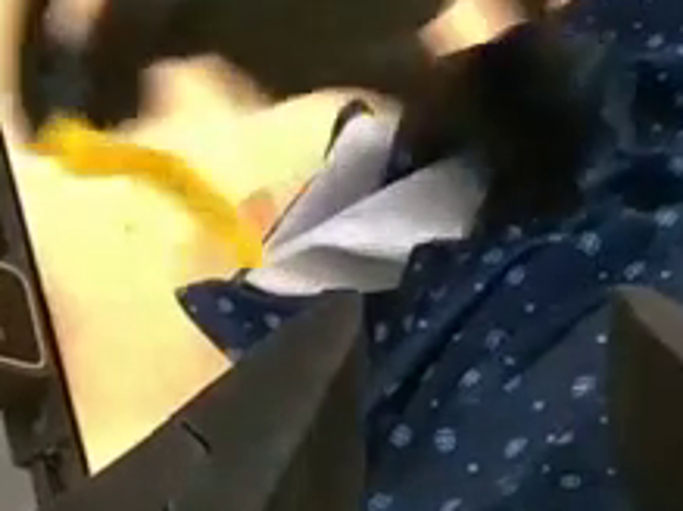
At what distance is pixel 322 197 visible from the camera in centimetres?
31.8

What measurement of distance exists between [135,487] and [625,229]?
20.4 cm

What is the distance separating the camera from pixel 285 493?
0.222 feet

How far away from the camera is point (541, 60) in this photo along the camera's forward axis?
24.5 centimetres

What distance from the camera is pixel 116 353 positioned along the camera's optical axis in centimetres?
35.7

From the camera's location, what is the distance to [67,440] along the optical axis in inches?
13.89

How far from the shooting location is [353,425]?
0.304 feet

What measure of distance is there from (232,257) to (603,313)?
145mm

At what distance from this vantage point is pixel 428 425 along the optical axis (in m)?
0.255

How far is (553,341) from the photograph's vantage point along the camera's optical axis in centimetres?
25.0

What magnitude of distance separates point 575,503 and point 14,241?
0.251 metres

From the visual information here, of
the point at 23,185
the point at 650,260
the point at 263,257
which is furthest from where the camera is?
the point at 23,185

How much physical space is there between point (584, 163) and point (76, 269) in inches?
7.95

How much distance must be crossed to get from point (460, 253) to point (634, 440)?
0.177 meters

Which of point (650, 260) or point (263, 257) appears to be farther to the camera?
point (263, 257)

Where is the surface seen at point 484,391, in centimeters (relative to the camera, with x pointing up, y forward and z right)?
(-3.3, 25.0, 3.5)

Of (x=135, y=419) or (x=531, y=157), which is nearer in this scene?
(x=531, y=157)

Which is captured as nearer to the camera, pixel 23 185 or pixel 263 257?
pixel 263 257

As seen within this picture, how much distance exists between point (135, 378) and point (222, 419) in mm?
282

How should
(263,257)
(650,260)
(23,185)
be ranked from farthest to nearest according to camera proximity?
(23,185) > (263,257) > (650,260)

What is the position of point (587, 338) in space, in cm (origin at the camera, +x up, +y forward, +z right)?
(-2.0, 24.3, 5.9)

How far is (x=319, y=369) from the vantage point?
84 millimetres

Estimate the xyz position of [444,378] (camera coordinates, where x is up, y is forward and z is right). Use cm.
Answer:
(-3.1, 25.9, 2.6)
